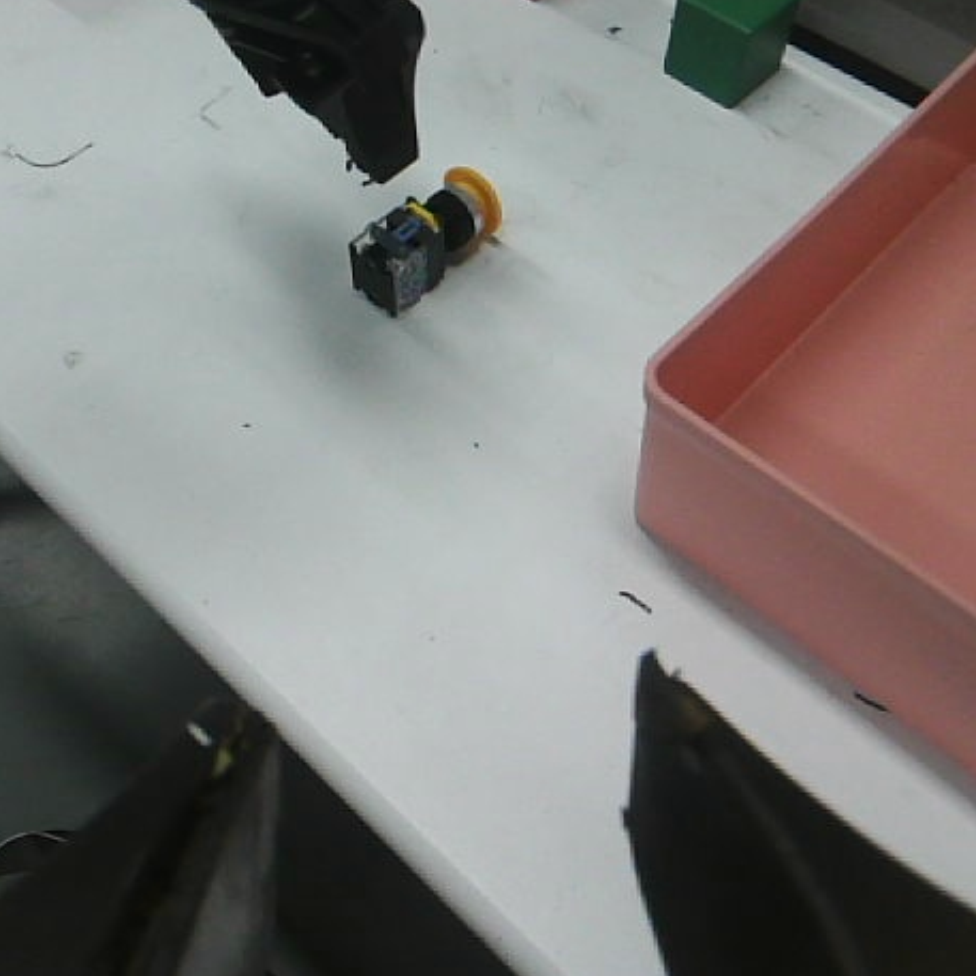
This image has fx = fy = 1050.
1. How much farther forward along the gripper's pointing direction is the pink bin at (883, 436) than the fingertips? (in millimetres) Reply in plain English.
The pink bin is 353 mm ahead.
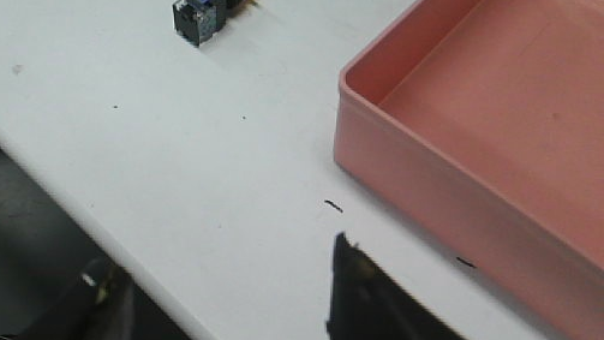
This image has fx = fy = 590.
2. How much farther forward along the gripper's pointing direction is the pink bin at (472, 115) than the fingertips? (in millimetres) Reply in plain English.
The pink bin is 351 mm ahead.
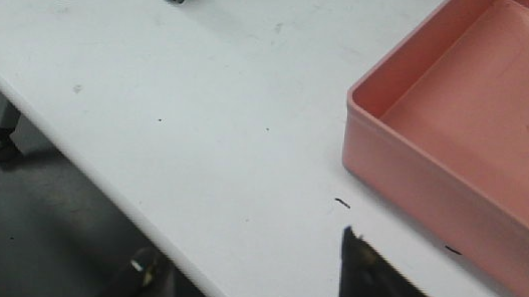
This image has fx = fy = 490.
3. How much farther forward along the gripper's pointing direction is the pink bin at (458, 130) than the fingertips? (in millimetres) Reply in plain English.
The pink bin is 348 mm ahead.
